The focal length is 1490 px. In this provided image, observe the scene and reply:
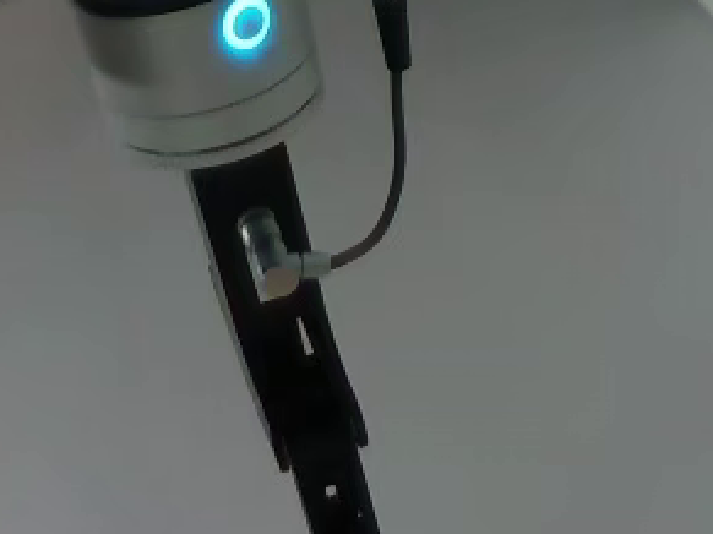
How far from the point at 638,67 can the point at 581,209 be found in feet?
0.29

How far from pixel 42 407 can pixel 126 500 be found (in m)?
0.09

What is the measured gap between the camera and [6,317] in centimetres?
81.6

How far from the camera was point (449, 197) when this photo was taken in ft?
2.45

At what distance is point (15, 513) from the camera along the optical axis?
0.73 m

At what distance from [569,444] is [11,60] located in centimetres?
49.8

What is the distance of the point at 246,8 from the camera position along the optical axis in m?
0.38

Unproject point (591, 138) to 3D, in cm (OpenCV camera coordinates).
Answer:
(11.3, -6.2, 73.8)

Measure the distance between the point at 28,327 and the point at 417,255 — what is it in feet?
0.74

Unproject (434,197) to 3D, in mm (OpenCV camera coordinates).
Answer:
(39, -35, 751)

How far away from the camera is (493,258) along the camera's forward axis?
0.72 m

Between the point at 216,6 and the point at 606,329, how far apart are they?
1.102 feet

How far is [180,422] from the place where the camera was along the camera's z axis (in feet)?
2.37

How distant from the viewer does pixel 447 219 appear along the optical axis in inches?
29.17

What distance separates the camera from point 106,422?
74.0cm

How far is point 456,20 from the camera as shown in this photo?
0.82 meters

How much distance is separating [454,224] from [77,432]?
216 mm

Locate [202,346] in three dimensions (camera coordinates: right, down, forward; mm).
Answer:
(-78, 40, 748)
